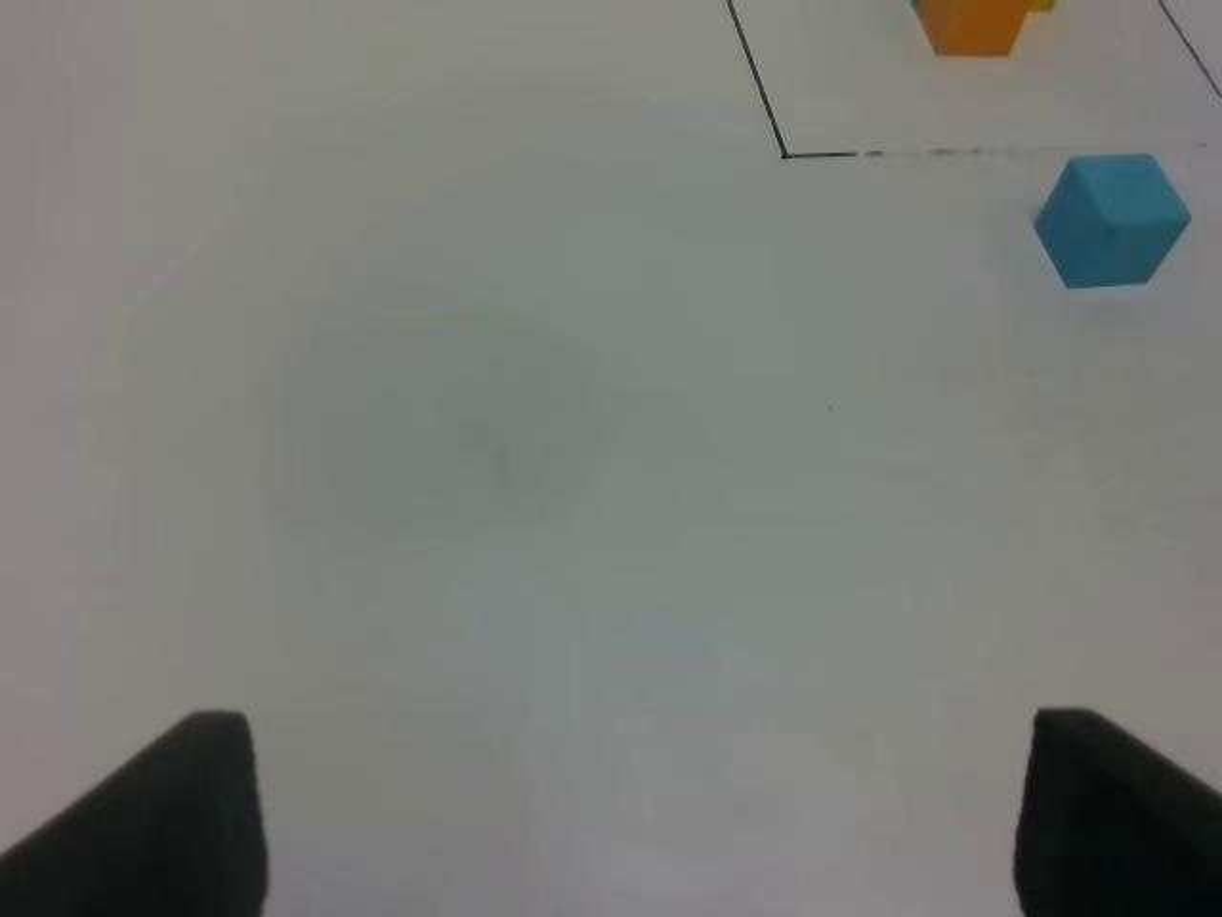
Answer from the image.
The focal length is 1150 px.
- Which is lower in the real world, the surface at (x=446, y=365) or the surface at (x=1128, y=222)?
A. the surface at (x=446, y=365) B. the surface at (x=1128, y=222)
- A
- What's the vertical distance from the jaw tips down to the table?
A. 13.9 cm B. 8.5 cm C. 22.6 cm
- C
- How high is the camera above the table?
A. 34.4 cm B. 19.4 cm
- A
